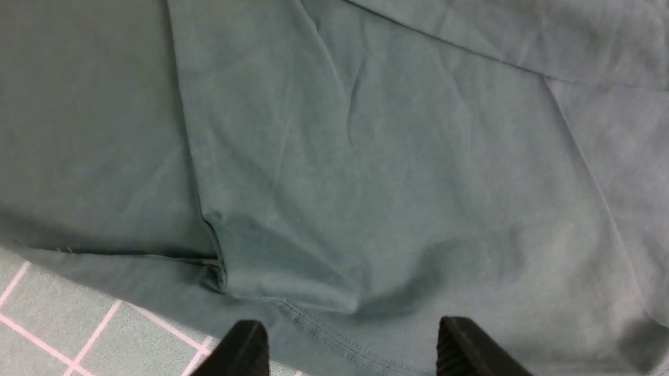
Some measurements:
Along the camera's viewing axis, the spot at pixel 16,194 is 29.4 cm out.
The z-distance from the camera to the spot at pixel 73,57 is 30.1 cm.
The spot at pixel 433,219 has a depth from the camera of 30.9 cm.
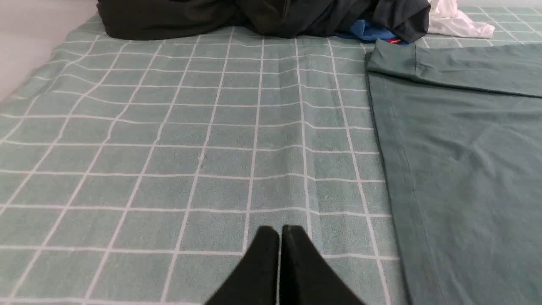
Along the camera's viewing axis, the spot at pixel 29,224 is 28.7 cm out.
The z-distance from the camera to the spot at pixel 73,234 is 28.0 cm.
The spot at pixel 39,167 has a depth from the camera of 33.6 cm.
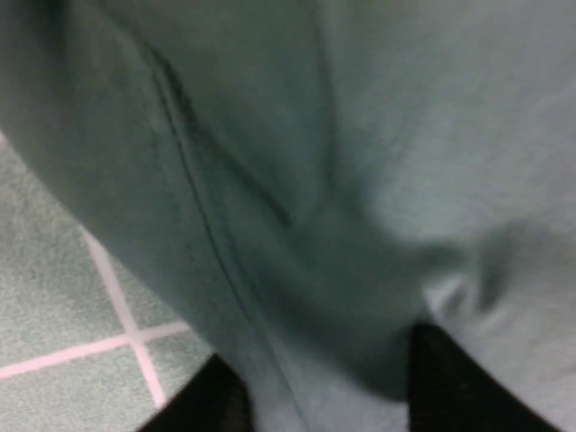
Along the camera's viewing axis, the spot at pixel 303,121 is 9.7 cm out.
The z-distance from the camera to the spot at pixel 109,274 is 11.3 cm.
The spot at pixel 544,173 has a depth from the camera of 10.7 cm.
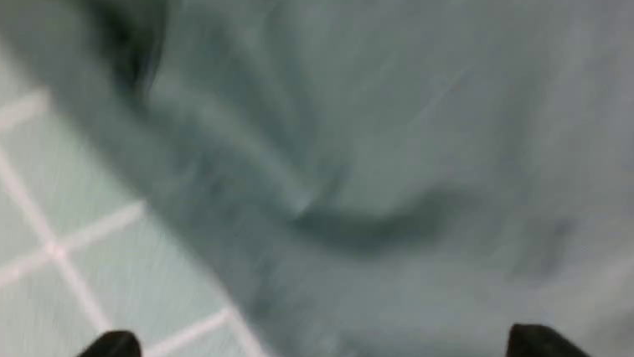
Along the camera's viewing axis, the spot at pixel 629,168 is 27.3 cm out.
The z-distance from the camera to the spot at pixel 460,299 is 26.9 cm.
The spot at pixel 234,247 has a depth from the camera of 25.9 cm.
